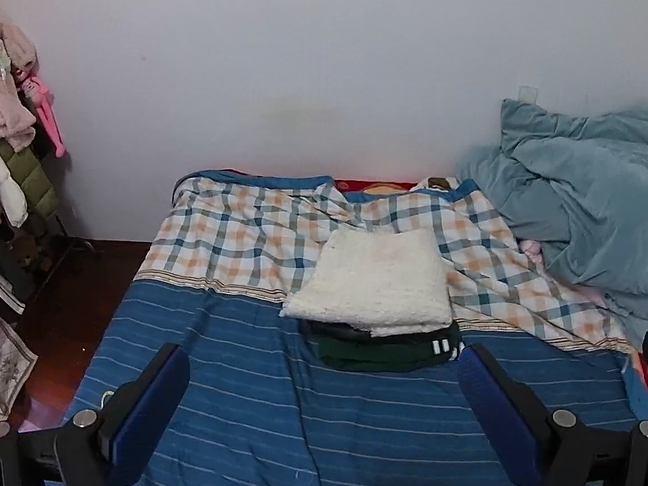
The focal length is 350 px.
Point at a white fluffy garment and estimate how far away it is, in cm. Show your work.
Location: (382, 284)
Edges: (307, 281), (446, 282)
Span in the image = √((446 - 307)² + (282 - 281)²) = 139 px
Actual span ≈ 26.7 cm
Distance from the camera = focal length · actual span / span in the image = 350 · 26.7 / 139 = 67.2 cm
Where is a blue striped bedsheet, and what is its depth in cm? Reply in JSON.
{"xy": [286, 464], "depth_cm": 52.3}
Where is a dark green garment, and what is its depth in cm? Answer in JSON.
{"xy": [348, 350], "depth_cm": 66.8}
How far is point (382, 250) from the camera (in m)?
0.710
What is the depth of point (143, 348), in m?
0.687
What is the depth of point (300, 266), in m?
0.892
